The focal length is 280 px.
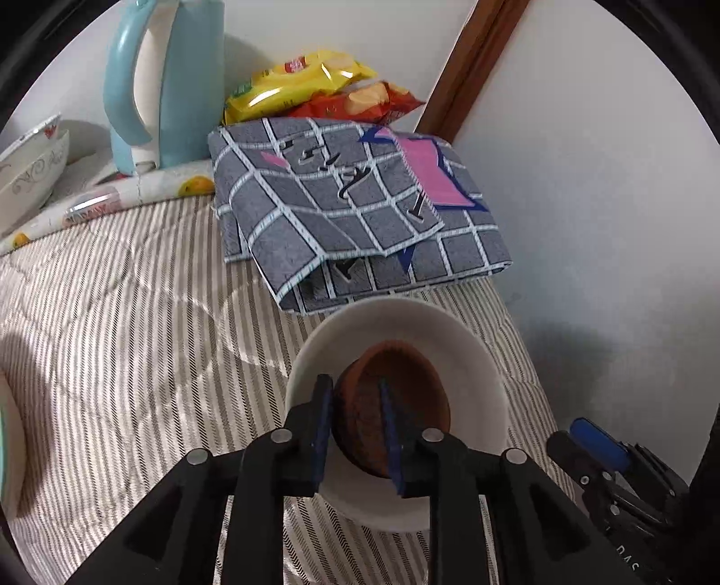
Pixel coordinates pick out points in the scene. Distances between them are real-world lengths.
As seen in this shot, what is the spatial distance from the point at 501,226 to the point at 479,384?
33.5cm

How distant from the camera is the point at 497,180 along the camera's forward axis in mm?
365

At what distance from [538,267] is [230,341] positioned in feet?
1.299

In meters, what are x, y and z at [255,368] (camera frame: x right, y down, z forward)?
(-0.065, 0.035, 0.168)

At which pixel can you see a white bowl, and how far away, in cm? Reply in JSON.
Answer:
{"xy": [392, 311], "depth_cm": 15.4}

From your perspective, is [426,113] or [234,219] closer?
[234,219]

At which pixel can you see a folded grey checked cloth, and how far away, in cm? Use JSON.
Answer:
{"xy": [351, 203], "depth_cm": 21.8}

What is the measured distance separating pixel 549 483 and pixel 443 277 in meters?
0.212

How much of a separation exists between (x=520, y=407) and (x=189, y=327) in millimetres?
283

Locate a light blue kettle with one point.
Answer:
(167, 81)

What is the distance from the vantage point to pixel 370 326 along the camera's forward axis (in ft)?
0.501

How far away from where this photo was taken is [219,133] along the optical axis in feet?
0.588

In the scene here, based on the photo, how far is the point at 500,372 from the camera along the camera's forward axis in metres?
0.226

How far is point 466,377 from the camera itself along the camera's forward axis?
15.7 cm

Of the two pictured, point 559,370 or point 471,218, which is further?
point 559,370

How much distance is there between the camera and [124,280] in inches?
6.44

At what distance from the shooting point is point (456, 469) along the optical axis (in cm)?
6.0

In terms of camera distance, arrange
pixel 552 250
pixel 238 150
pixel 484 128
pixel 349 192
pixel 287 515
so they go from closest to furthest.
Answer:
pixel 287 515 → pixel 238 150 → pixel 349 192 → pixel 552 250 → pixel 484 128

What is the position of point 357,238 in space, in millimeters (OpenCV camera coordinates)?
(2, -56, 201)

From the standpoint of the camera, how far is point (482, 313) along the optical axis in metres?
0.254
